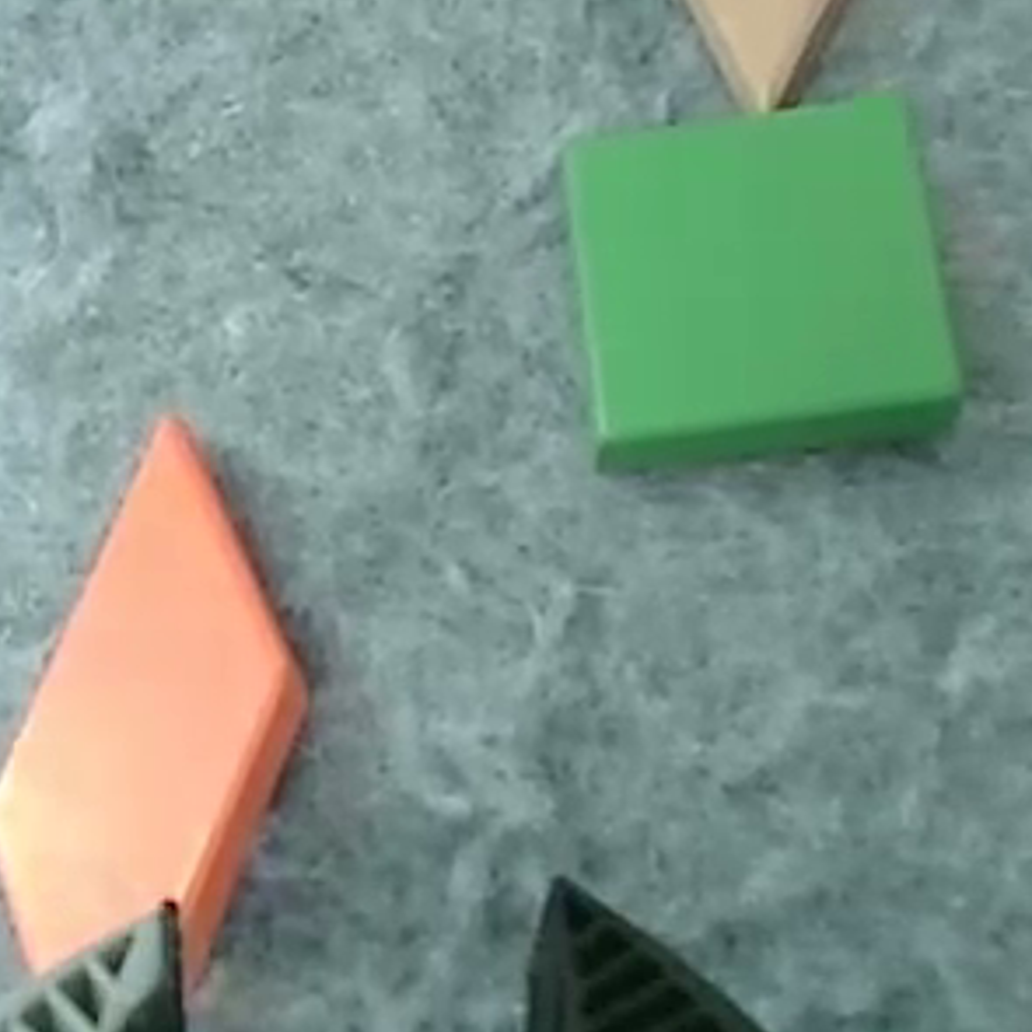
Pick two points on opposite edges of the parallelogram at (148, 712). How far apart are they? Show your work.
Physical size ≈ 2.5 cm
Endpoints: (45, 669), (284, 769)
Size in the image = √((284 − 45)² + (769 − 669)²) = 259 px
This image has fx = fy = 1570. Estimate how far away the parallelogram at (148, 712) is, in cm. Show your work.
Depth = focal length × physical size ÷ size in the image = 1570 × 2.5 ÷ 259 = 15.2 cm
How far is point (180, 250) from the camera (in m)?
0.17
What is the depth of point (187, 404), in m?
0.16
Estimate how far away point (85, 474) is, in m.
0.16
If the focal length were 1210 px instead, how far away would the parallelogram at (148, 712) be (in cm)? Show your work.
Depth = focal length × physical size ÷ size in the image = 1210 × 2.5 ÷ 259 = 11.7 cm
